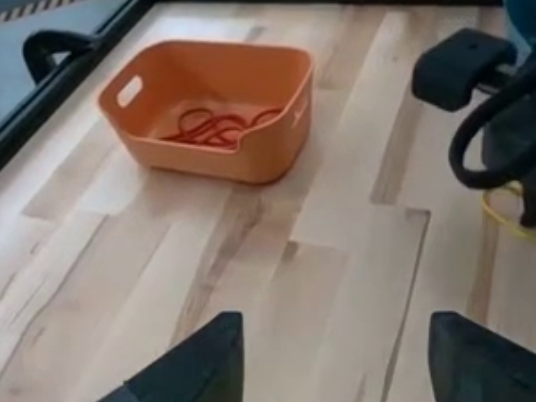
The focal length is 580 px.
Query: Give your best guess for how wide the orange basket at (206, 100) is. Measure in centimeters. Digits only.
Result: 16.3
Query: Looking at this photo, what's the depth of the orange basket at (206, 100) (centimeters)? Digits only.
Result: 50.1
